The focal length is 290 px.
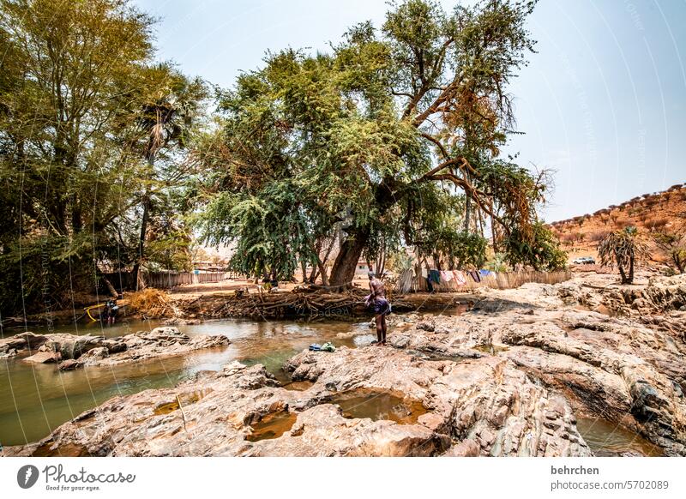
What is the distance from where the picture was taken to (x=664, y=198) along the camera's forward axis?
3656 centimetres

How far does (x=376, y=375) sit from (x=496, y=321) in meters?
6.72

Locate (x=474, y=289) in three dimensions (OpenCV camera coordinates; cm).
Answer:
(1068, 323, 2369)

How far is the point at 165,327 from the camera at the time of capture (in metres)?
10.4

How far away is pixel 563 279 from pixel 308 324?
28.6 meters

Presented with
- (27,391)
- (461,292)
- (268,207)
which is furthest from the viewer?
(461,292)

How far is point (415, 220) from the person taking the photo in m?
18.2

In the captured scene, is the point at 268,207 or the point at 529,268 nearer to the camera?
the point at 268,207

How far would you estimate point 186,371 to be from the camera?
23.0 ft

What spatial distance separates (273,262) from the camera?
1341 centimetres

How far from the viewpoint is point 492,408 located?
12.8ft

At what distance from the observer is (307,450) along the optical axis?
3.10m

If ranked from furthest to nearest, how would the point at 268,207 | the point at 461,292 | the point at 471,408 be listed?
1. the point at 461,292
2. the point at 268,207
3. the point at 471,408

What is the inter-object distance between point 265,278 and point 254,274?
31.6 inches

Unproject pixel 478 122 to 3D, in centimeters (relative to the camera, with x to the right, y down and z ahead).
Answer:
(671, -629, 1442)

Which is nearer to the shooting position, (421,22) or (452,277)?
(421,22)

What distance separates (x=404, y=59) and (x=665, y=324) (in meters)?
16.6

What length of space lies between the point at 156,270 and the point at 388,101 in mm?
21251

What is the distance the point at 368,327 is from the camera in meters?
12.0

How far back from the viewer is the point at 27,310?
15.1 m

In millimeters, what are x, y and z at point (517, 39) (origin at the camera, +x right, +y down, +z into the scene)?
(9062, -10932, 15164)

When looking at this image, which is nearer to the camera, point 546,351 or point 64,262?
point 546,351

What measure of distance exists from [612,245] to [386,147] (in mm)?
23706
